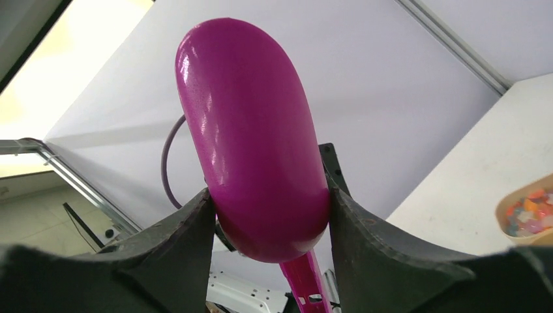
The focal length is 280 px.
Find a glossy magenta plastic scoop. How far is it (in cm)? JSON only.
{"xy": [251, 143], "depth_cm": 11.4}
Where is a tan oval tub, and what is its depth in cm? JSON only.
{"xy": [504, 209], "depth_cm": 43.5}
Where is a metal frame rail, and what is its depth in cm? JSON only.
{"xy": [450, 39], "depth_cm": 78.8}
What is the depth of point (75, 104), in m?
0.831
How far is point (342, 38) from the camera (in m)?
0.813
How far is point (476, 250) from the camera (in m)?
0.467
